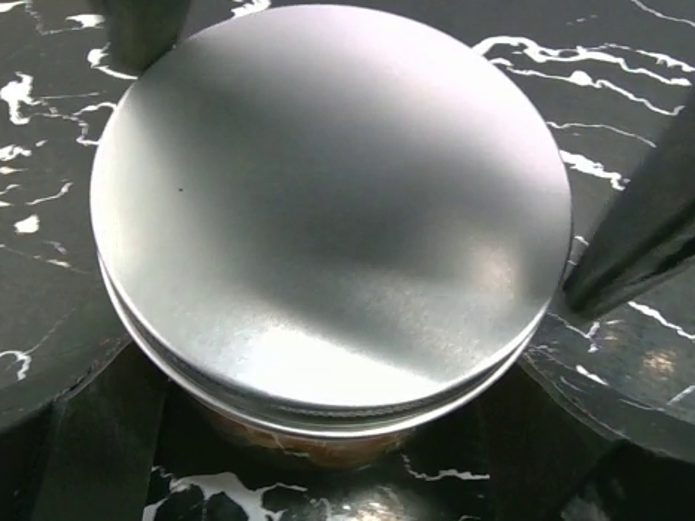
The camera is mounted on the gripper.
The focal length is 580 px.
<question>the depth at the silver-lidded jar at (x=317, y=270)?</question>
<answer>8.9 cm</answer>
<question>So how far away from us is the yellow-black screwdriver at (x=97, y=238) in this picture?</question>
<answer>yellow-black screwdriver not visible</answer>
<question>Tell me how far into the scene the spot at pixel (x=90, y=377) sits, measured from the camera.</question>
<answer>10.0 cm</answer>
